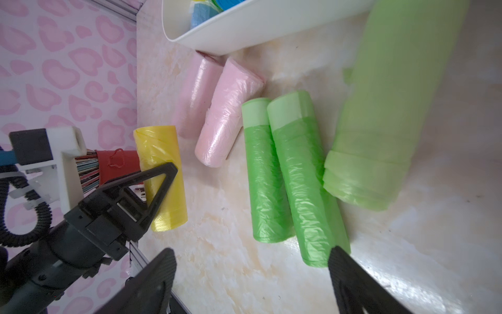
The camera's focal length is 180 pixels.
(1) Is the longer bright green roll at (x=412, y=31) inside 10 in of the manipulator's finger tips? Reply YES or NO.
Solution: YES.
